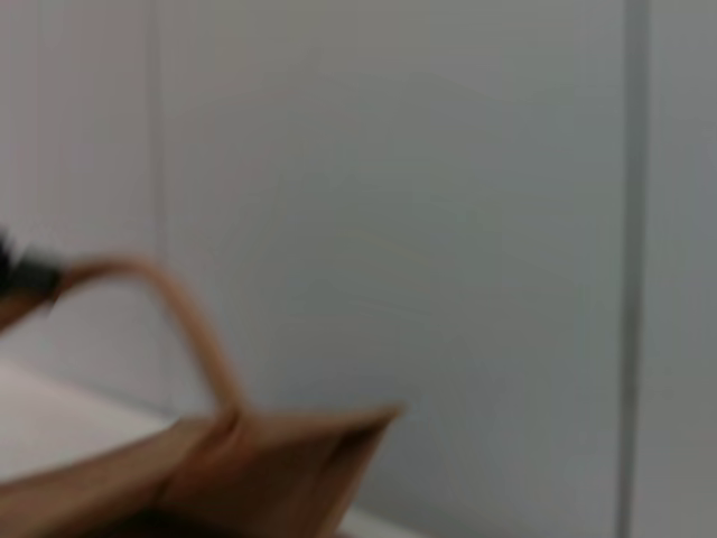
[INFO] the point at (385, 363) camera distance: 481 mm
[INFO] lens-to-point at (195, 259) distance: 563 mm
[INFO] closer: the point at (614, 226) or the point at (396, 515): the point at (614, 226)
[INFO] measured depth of the point at (353, 369): 496 mm
[INFO] lens-to-point at (9, 453) distance: 540 mm
[INFO] Euclidean the point at (396, 515)–the point at (353, 369): 108 mm
[INFO] the point at (298, 302) depth: 515 mm
